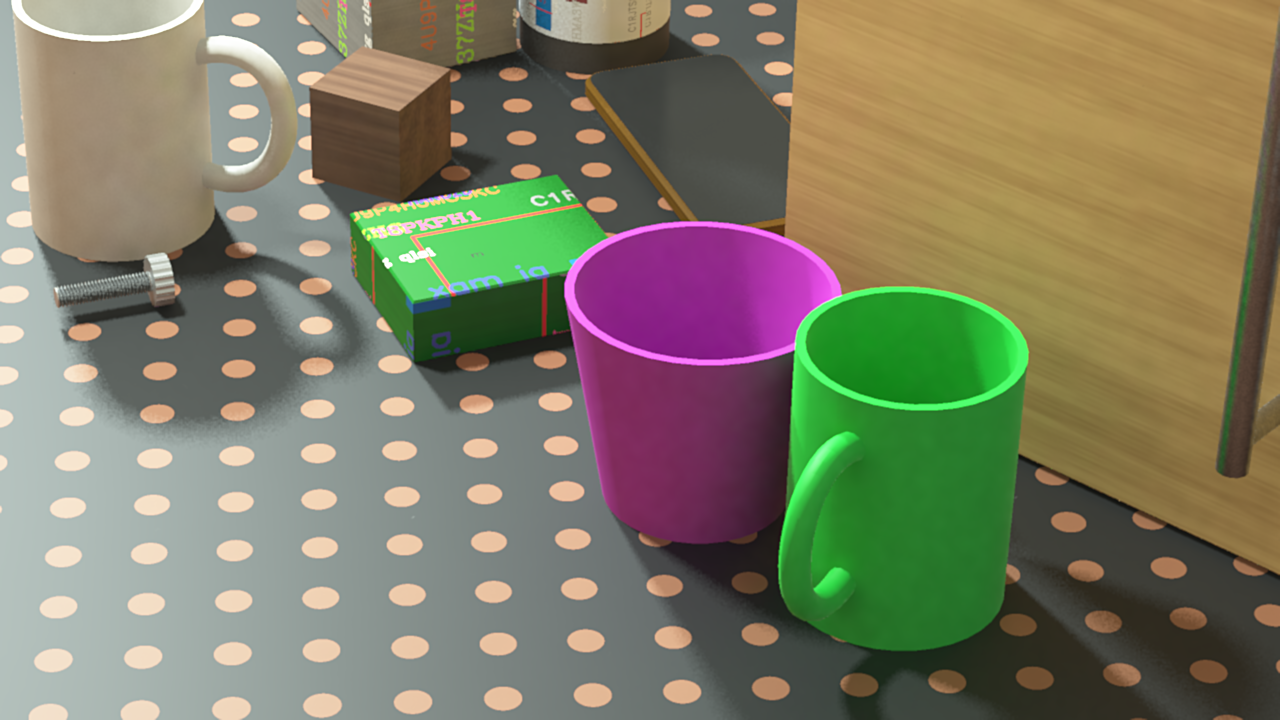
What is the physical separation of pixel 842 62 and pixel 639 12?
0.262 metres

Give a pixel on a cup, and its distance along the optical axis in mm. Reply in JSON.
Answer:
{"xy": [692, 415], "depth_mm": 1065}

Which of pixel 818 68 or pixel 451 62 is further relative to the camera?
pixel 451 62

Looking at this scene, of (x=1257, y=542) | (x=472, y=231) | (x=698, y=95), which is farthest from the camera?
(x=698, y=95)

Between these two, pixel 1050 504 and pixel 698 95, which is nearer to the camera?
pixel 1050 504

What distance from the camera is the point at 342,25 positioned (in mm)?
1391

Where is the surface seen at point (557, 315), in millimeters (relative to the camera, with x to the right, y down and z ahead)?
(-30, -16, 1209)

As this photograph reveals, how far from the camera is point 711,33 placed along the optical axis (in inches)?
56.09

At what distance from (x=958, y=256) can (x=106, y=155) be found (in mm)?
325

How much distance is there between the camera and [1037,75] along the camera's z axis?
3.530 ft

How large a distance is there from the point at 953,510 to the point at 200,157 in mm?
367

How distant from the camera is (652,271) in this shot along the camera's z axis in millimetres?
1127

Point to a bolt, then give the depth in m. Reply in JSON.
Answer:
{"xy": [125, 285], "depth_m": 1.215}

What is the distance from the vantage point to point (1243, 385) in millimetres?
1025

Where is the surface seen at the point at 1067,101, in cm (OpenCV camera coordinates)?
(13.9, -8.4, 107.2)

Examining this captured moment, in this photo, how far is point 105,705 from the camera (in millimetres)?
1024

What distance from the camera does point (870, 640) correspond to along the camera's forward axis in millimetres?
1056

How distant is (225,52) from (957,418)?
356 millimetres

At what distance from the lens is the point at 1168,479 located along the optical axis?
110.8 cm
